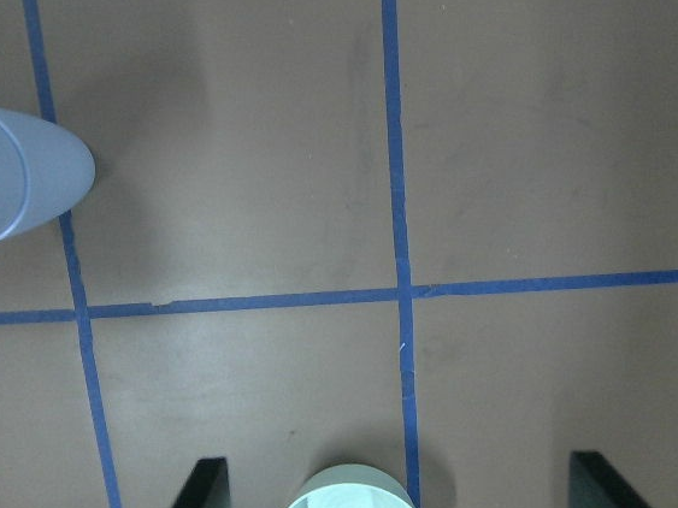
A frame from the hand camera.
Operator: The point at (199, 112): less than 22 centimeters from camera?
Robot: no
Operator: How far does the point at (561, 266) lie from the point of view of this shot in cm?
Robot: 39.9
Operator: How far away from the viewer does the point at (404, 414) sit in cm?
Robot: 43.1
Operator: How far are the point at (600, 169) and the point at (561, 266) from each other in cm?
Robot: 7.3
